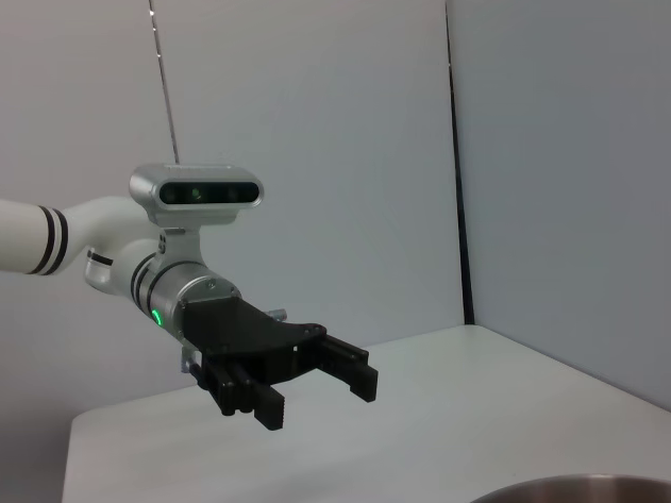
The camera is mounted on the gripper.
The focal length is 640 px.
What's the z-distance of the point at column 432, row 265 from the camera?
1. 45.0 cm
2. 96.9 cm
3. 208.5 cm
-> 2
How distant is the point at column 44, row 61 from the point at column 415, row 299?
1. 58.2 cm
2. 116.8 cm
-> 1
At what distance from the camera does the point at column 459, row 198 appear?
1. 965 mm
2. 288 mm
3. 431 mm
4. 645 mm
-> 1
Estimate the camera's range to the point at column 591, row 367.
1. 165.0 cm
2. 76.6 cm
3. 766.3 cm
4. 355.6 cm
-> 2
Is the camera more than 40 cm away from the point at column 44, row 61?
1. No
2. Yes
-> 2
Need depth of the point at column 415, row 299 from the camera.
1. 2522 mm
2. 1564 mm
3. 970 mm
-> 3
